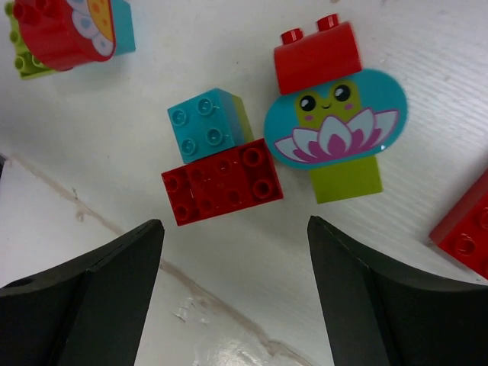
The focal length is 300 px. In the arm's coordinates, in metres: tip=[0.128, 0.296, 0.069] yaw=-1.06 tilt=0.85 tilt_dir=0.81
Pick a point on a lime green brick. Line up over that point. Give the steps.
Lime green brick: pixel (354, 178)
Going straight down, the gripper lands at: (261, 209)
Offset right in the picture ~ 0.056 m
Offset up in the picture ~ 0.022 m
Picture right, in the arm's axes = (cos(yaw), sin(yaw)) = (cos(-1.06), sin(-1.06)) = (0.489, -0.872)
Picture up, in the arm's axes = (-sin(yaw), cos(yaw)) = (0.872, 0.489)
Move = offset right * picture right + offset up * picture up = 0.056 * (0.489, -0.872) + 0.022 * (0.872, 0.489) = (0.047, -0.038) m
Target = tip + move = (0.128, 0.296) + (0.047, -0.038) = (0.175, 0.258) m
Distance to move = sqrt(0.047**2 + (-0.038)**2) = 0.060 m
Lined up before moving (within 0.02 m)? 0.060 >= 0.02, so no
